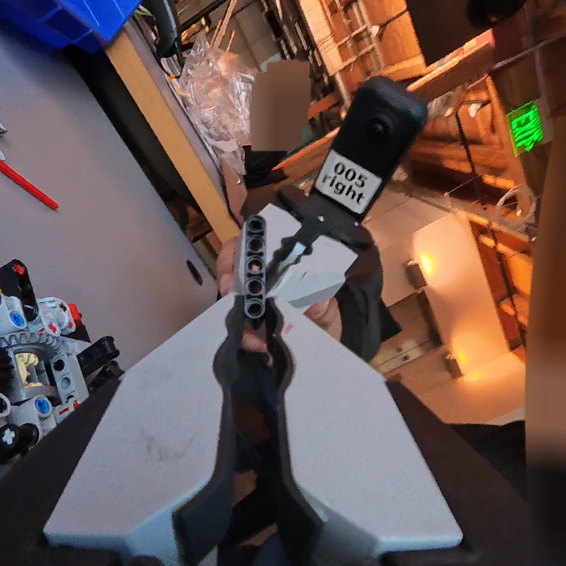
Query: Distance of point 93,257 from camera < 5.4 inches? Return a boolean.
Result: False
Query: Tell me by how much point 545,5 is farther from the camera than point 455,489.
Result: The gap is 145.5 inches.
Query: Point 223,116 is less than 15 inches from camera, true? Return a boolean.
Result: False
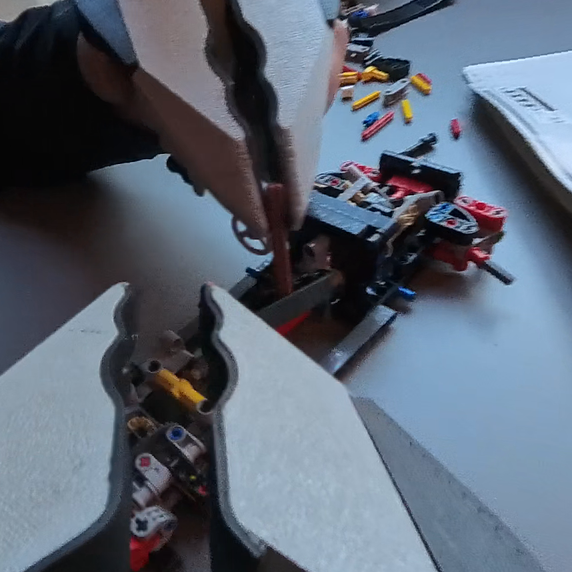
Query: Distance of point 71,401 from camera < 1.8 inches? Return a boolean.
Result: False
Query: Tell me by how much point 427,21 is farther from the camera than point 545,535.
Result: The gap is 11.9 inches.
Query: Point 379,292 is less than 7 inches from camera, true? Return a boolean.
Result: False
